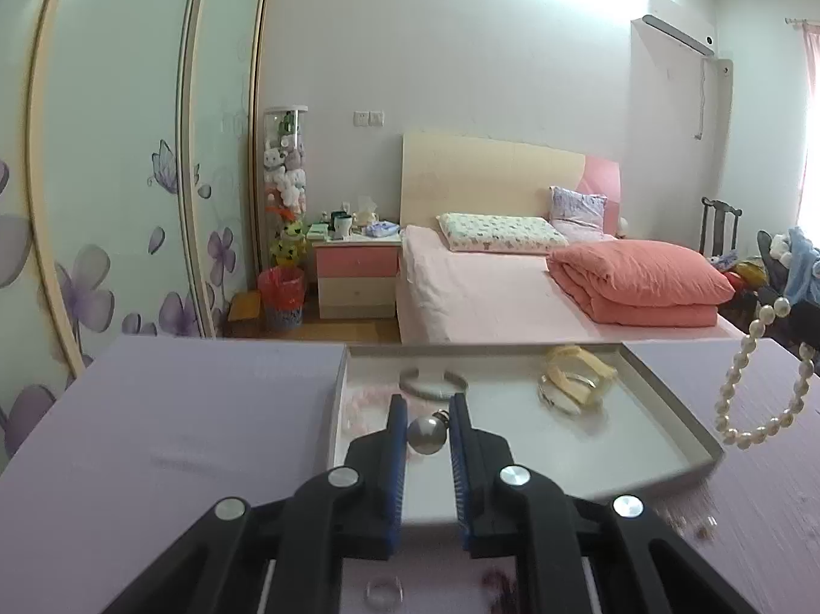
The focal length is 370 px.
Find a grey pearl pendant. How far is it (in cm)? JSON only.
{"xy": [428, 432], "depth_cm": 12.3}
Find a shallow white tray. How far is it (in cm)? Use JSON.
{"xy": [642, 443], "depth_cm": 29.8}
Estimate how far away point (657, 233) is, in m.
2.50
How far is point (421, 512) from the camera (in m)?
0.24
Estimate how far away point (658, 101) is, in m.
2.05
